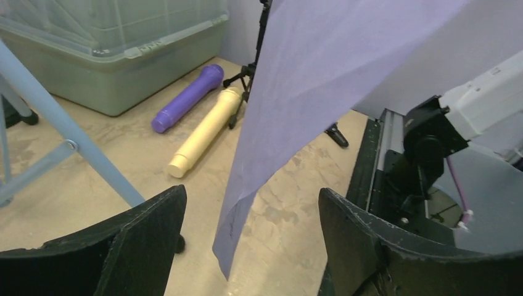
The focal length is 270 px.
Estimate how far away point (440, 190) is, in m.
0.466
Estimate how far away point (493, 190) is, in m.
0.498
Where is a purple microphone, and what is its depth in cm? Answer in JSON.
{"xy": [188, 98], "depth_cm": 48.9}
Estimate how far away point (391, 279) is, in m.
0.065
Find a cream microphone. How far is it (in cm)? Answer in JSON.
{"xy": [206, 132], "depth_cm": 42.3}
